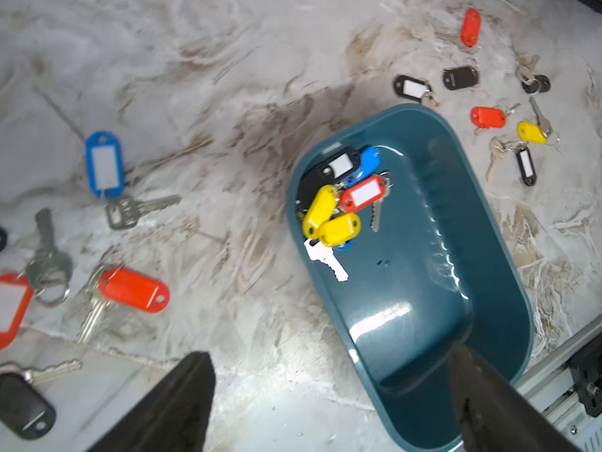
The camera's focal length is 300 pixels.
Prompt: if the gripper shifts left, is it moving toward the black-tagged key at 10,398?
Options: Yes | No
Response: Yes

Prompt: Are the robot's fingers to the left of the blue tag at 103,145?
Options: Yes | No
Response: No

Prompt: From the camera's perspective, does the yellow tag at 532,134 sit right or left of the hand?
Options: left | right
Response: right

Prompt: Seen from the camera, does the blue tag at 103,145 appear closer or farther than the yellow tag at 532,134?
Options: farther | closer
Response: closer

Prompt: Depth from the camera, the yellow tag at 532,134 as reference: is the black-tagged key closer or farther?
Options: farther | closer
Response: closer

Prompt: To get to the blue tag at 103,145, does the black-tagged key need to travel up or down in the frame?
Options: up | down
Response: up

